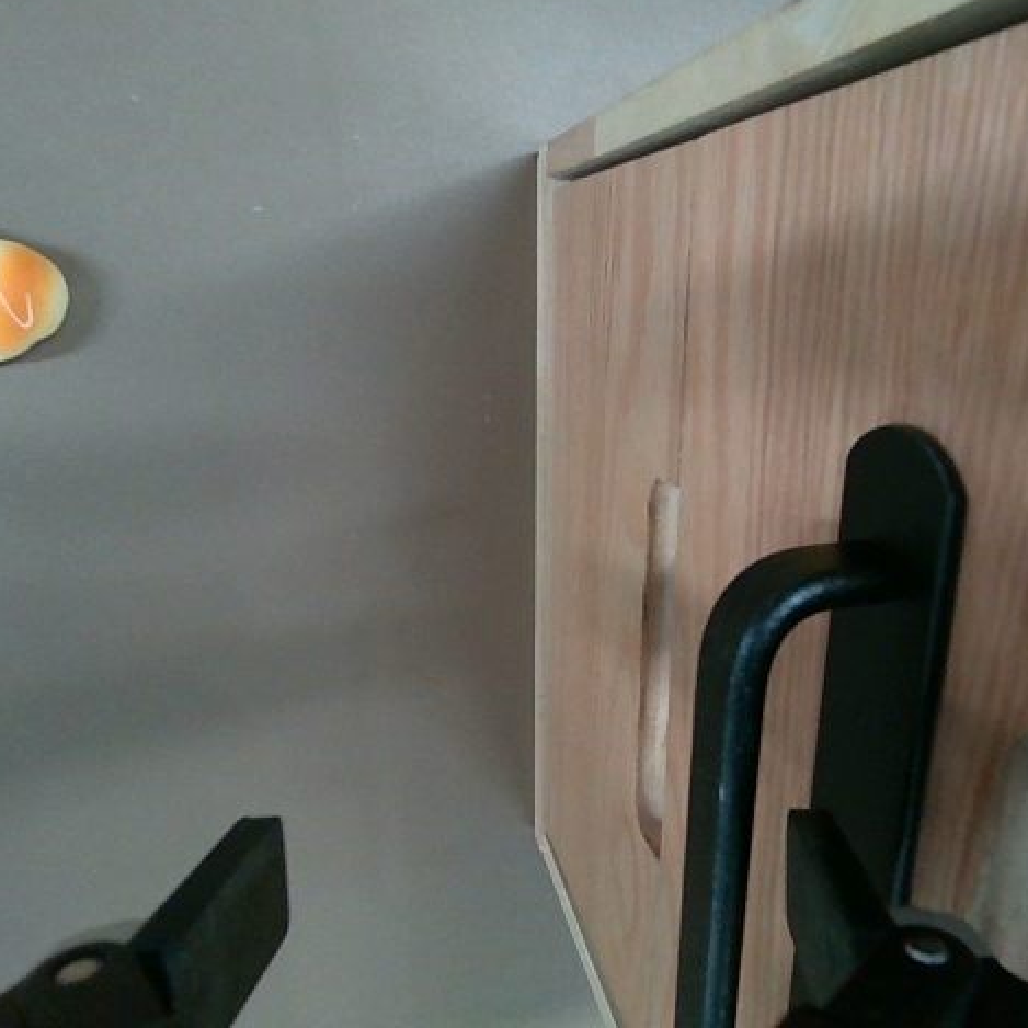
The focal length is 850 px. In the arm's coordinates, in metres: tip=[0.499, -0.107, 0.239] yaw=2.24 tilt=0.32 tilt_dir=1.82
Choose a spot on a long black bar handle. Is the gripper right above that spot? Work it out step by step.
Long black bar handle: pixel (715, 809)
Where the gripper would land: (410, 488)
Error right in the image ≈ 0.028 m
Error up in the image ≈ 0.005 m, ignoring height (the point only appears below the landing spot because of the viewpoint)
Image right, in the arm's axes = (cos(yaw), sin(yaw)) = (cos(2.24), sin(2.24)) = (-0.620, 0.784)
Image up, in the arm's axes = (-sin(yaw), cos(yaw)) = (-0.784, -0.620)
Move = error right × image right + error up × image up = 0.028 × (-0.620, 0.784) + 0.005 × (-0.784, -0.620) = (-0.021, 0.019) m
Target = tip + move = (0.499, -0.107) + (-0.021, 0.019) = (0.478, -0.088) m
Distance to move = √((-0.021)² + 0.019²) = 0.028 m
Lined up (within 0.02 m)? 0.028 ≥ 0.02, so no
